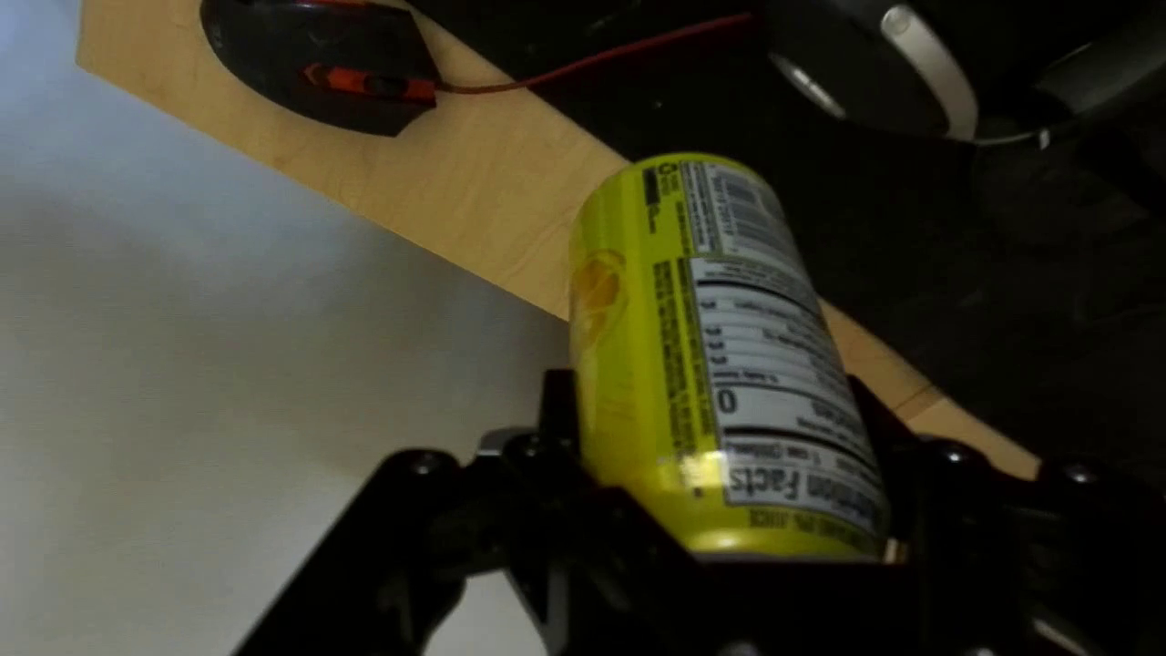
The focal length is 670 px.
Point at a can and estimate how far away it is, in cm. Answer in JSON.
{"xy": [722, 431], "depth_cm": 11.8}
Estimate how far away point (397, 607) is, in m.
0.088
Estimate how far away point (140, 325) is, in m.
0.656
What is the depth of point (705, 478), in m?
0.113
